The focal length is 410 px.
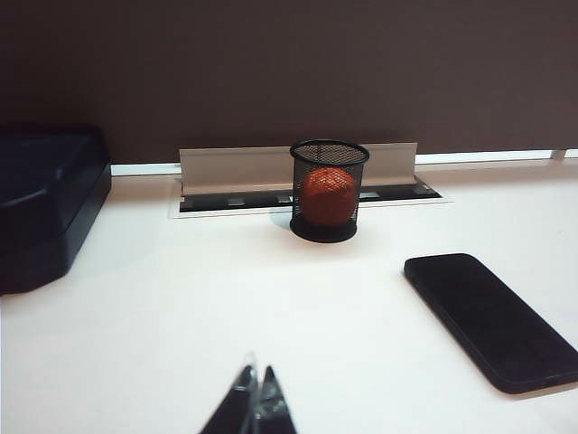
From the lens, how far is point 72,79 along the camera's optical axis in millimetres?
538

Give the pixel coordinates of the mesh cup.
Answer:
(329, 190)

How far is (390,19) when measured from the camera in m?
0.582

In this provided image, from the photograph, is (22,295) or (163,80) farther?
(163,80)

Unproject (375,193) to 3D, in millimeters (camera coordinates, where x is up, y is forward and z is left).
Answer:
(37, 609, -117)

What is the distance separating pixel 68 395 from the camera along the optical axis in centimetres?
27.8

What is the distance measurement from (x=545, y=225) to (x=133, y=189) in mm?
560

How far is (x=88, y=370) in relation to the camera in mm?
298

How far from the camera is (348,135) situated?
65.7 cm

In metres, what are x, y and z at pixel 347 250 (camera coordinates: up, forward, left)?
(-0.037, 0.458, -0.057)

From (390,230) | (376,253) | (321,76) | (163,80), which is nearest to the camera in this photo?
(376,253)

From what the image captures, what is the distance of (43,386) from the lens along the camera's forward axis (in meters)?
0.284

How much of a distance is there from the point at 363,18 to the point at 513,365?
476mm

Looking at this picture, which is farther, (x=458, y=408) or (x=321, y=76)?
(x=321, y=76)

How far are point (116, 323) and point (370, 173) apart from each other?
44.1 cm

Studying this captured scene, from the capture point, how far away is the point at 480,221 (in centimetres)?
53.6

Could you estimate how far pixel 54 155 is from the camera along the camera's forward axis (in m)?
0.433

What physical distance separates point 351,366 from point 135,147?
0.453 m
